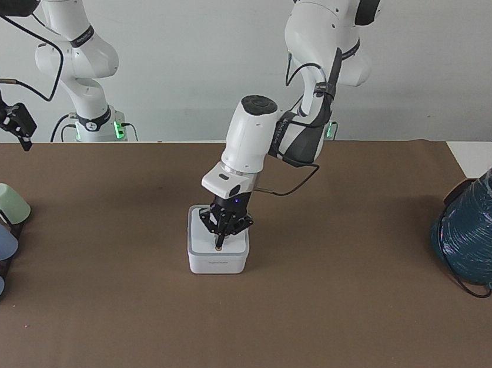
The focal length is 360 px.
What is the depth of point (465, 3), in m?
1.527
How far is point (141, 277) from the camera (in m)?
0.949
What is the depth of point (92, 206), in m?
1.083
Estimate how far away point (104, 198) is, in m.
1.101
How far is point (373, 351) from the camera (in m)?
0.846
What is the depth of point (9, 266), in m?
0.951
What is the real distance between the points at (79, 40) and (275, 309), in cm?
92.1
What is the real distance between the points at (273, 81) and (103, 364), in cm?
149.1
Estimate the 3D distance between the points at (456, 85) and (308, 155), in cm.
164.7
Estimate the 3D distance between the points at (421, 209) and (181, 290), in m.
0.762
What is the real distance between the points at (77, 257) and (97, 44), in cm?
62.9
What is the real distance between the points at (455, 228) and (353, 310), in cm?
33.5
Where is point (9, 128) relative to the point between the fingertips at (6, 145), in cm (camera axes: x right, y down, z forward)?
4.1, -1.9, -6.3
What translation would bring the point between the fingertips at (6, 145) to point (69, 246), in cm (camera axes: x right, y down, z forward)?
1.4, 22.7, 28.9
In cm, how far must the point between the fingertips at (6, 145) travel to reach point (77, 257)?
37.4
